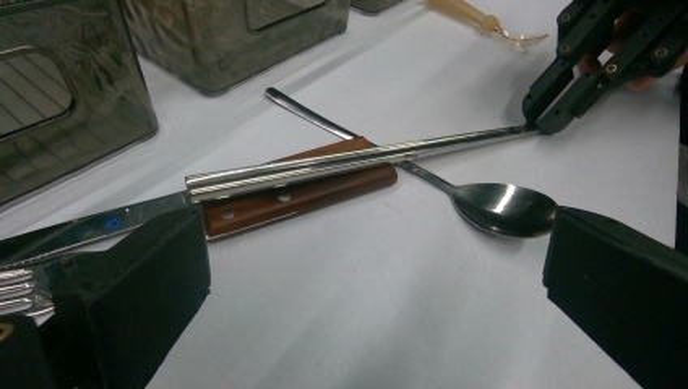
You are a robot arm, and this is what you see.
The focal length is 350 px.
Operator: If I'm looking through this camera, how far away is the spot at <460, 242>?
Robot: 17.3 cm
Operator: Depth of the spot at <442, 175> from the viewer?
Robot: 20.2 cm
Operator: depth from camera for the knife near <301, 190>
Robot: 17.0 cm
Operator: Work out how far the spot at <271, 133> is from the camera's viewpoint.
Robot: 20.9 cm
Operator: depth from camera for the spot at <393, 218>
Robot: 17.8 cm
